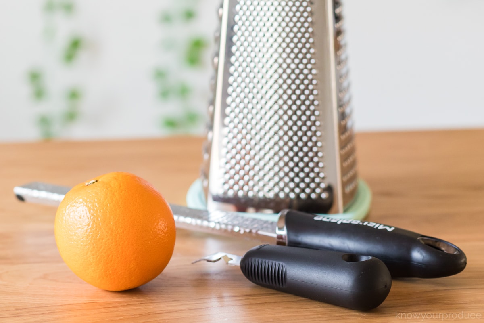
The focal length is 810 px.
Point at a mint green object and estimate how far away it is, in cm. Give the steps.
Position in the image: (349, 212)
Edges: (186, 199), (369, 205)
Span in pixels = sqrt((369 - 186)^2 + (205 - 199)^2) = 183 px
Actual span: about 14.7 cm
Distance = focal length * actual span / span in pixels = 810 * 14.7 / 183 = 65.1 cm
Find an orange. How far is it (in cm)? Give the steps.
Position in the image: (115, 231)
Edges: (58, 208), (171, 254)
Span in pixels = sqrt((171 - 58)^2 + (254 - 208)^2) = 122 px
Actual span: about 7.4 cm
Distance = focal length * actual span / span in pixels = 810 * 7.4 / 122 = 49.1 cm
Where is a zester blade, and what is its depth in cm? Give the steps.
Position in the image: (178, 210)
Edges: (13, 189), (276, 232)
Span in pixels = sqrt((276 - 13)^2 + (232 - 189)^2) = 266 px
Actual span: about 19.3 cm
Distance = focal length * actual span / span in pixels = 810 * 19.3 / 266 = 58.8 cm
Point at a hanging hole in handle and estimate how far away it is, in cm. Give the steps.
Position in the image: (439, 244)
Edges: (418, 238), (460, 251)
Span in pixels = sqrt((460 - 418)^2 + (251 - 238)^2) = 44 px
Actual span: about 2.7 cm
Distance = focal length * actual span / span in pixels = 810 * 2.7 / 44 = 49.7 cm
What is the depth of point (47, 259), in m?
0.567
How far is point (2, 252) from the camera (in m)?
0.581
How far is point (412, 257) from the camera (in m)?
0.482
